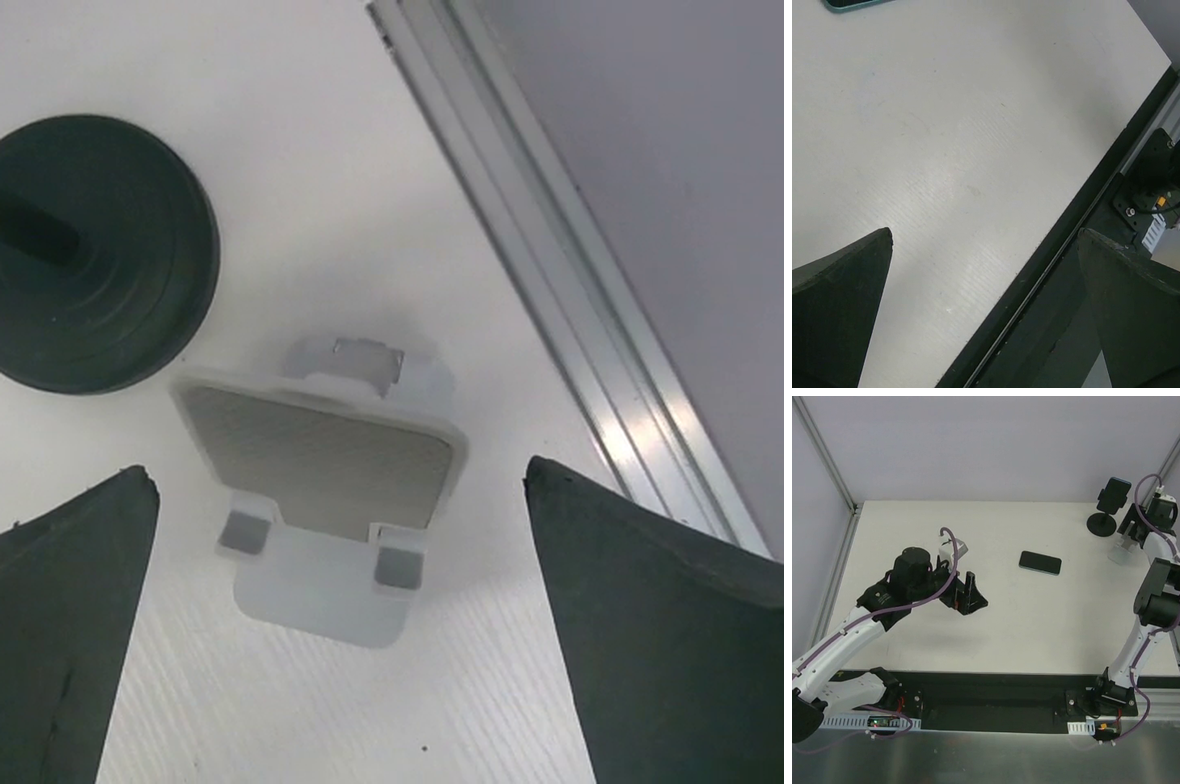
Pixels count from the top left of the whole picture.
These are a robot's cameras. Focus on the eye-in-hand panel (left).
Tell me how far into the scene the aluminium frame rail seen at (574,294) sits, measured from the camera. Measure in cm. 27.0 cm
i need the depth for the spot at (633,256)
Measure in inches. 10.4 in
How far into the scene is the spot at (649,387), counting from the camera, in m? 0.266 m
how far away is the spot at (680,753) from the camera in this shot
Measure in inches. 3.3 in
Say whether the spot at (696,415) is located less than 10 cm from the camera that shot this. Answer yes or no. no
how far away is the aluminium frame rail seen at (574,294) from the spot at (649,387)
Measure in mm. 49 mm
